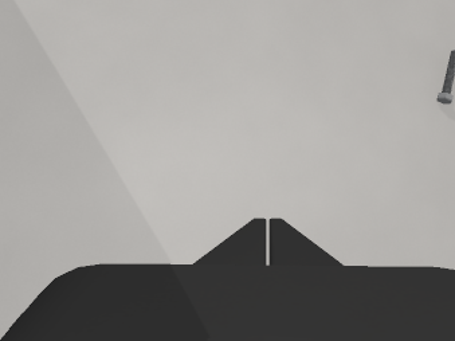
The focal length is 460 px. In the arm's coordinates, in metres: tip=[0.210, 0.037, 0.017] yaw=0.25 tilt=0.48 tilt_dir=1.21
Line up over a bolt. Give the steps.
Bolt: pixel (448, 78)
Spot straight below the gripper: (237, 223)
Error right in the image ≈ 0.097 m
Error up in the image ≈ 0.065 m
Image right, in the arm's axes = (cos(yaw), sin(yaw)) = (cos(0.25), sin(0.25)) = (0.969, 0.247)
Image up, in the arm's axes = (-sin(yaw), cos(yaw)) = (-0.247, 0.969)
Move = error right × image right + error up × image up = 0.097 × (0.969, 0.247) + 0.065 × (-0.247, 0.969) = (0.078, 0.087) m
Target = tip + move = (0.210, 0.037) + (0.078, 0.087) = (0.288, 0.124) m
Distance to move = √(0.078² + 0.087²) = 0.117 m
Lined up already (within 0.02 m)? 0.117 ≥ 0.02, so no
